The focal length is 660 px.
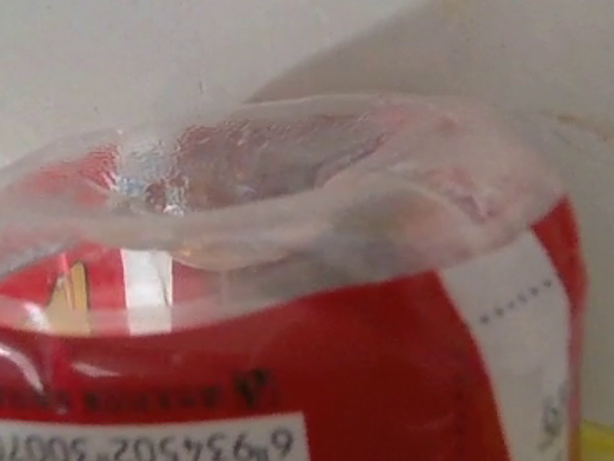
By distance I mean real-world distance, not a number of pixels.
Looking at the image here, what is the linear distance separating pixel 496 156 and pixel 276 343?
5.0 cm

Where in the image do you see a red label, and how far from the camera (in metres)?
(386, 441), 0.055 metres

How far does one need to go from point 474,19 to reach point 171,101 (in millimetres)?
43

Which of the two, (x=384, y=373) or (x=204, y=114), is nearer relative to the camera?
(x=384, y=373)

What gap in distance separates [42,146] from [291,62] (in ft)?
0.132

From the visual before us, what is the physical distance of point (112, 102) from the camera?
0.094 m

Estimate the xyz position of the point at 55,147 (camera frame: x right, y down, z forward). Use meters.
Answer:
(-0.038, -0.013, 0.098)

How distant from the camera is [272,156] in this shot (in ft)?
0.298

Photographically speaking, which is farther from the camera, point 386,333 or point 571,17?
point 571,17

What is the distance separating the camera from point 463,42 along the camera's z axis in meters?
0.087

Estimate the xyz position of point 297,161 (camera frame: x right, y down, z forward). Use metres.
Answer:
(-0.001, -0.010, 0.090)

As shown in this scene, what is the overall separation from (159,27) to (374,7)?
0.030 meters

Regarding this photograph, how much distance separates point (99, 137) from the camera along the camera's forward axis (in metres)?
0.096

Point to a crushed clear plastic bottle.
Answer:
(232, 308)

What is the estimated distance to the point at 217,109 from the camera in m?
0.093

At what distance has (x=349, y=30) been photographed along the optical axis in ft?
0.289

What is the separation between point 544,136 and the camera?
0.090 meters

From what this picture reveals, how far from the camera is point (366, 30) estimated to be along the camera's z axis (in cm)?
8.8
